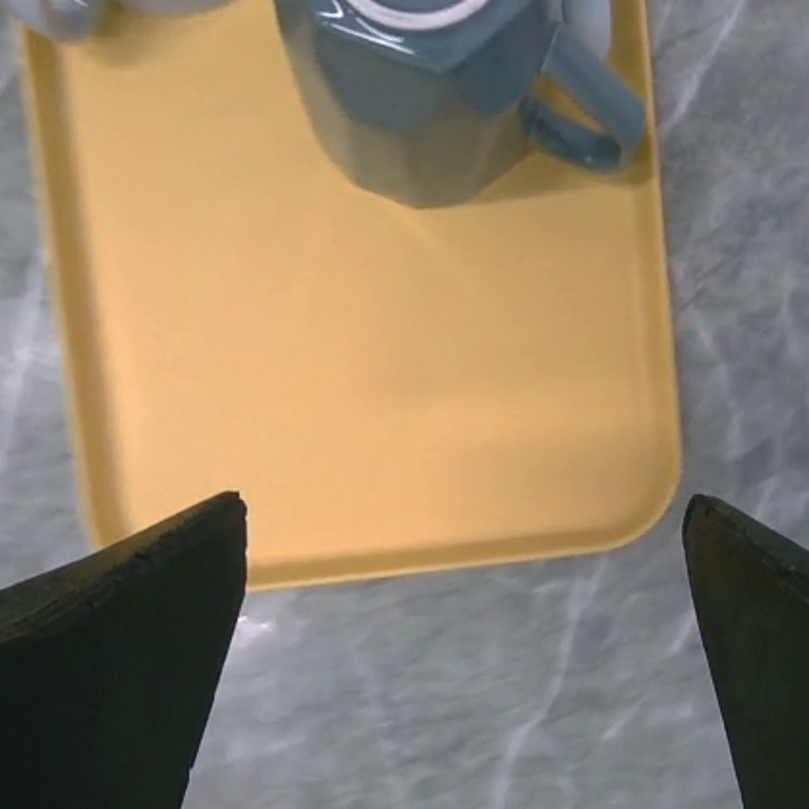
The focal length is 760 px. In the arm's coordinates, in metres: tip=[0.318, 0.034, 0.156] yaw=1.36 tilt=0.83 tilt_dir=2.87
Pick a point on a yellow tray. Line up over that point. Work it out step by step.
Yellow tray: pixel (423, 389)
Going straight down, the gripper lands at: (457, 447)
Error right in the image ≈ -0.013 m
Error up in the image ≈ 0.022 m
Image right, in the arm's axes = (cos(yaw), sin(yaw)) = (cos(1.36), sin(1.36)) = (0.209, 0.978)
Image up, in the arm's axes = (-sin(yaw), cos(yaw)) = (-0.978, 0.209)
Move = error right * image right + error up * image up = -0.013 * (0.209, 0.978) + 0.022 * (-0.978, 0.209) = (-0.024, -0.008) m
New position = tip + move = (0.318, 0.034) + (-0.024, -0.008) = (0.294, 0.026) m
Distance to move = sqrt((-0.024)^2 + (-0.008)^2) = 0.025 m
Lined up before moving (within 0.02 m)? 0.025 >= 0.02, so no
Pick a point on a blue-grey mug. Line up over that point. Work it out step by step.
Blue-grey mug: pixel (423, 56)
Going straight down, the gripper lands at: (457, 447)
Error right in the image ≈ -0.009 m
Error up in the image ≈ 0.102 m
Image right, in the arm's axes = (cos(yaw), sin(yaw)) = (cos(1.36), sin(1.36)) = (0.209, 0.978)
Image up, in the arm's axes = (-sin(yaw), cos(yaw)) = (-0.978, 0.209)
Move = error right * image right + error up * image up = -0.009 * (0.209, 0.978) + 0.102 * (-0.978, 0.209) = (-0.102, 0.013) m
New position = tip + move = (0.318, 0.034) + (-0.102, 0.013) = (0.216, 0.047) m
Distance to move = sqrt((-0.102)^2 + 0.013^2) = 0.103 m
Lined up before moving (within 0.02 m)? 0.103 >= 0.02, so no
